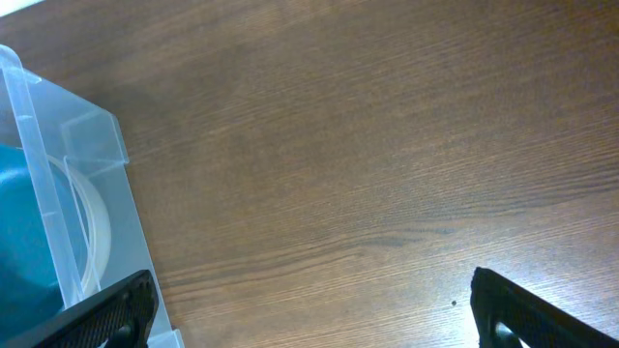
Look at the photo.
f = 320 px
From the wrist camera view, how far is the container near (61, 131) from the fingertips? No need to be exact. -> Straight-line range from the fingertips to the container: 13 inches.
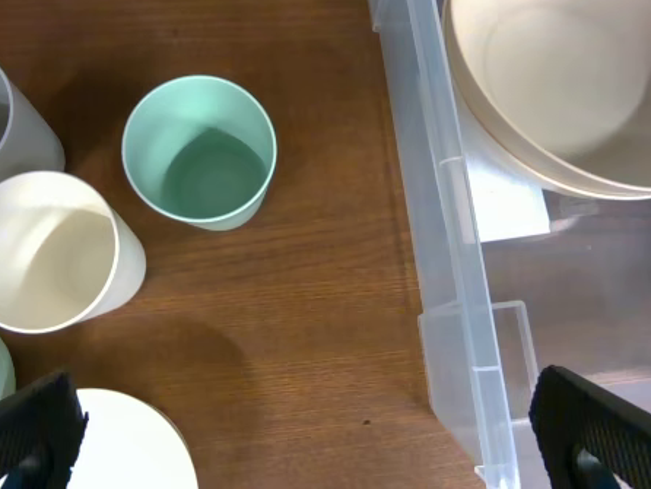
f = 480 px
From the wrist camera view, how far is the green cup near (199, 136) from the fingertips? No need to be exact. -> Straight-line range from the fingertips to the green cup near (199, 136): 9 inches.
